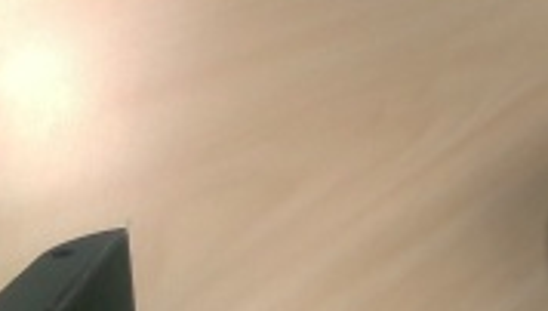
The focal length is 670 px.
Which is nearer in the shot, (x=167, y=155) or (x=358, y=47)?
(x=167, y=155)

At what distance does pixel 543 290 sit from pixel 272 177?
10.9 centimetres

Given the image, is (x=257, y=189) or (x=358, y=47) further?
(x=358, y=47)

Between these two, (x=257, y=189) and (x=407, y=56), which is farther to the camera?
(x=407, y=56)

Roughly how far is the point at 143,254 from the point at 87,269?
14.5 cm

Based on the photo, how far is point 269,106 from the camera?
0.29m

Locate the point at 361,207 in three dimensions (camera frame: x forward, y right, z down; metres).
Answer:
(0.254, 0.034, 0.020)

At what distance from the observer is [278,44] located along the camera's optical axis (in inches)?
13.14

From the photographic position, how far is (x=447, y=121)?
30.0 centimetres

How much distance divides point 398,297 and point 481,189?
7.0 centimetres

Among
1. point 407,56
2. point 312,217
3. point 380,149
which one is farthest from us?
point 407,56

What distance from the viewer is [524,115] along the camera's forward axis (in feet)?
1.02

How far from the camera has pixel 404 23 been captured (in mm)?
362

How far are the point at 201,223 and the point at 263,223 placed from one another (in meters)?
0.02

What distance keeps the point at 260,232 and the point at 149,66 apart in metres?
0.11

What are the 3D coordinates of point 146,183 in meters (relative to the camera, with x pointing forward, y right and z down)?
(0.253, -0.047, 0.011)

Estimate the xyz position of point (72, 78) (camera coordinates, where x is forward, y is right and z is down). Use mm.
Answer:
(297, -86, -32)

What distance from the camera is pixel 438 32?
35.8 centimetres

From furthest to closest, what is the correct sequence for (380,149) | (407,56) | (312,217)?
(407,56) > (380,149) > (312,217)

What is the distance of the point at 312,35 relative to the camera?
0.34 meters

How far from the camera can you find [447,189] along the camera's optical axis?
26.7 cm

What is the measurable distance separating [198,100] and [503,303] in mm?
151

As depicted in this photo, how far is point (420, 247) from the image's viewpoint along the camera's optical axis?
9.53 inches
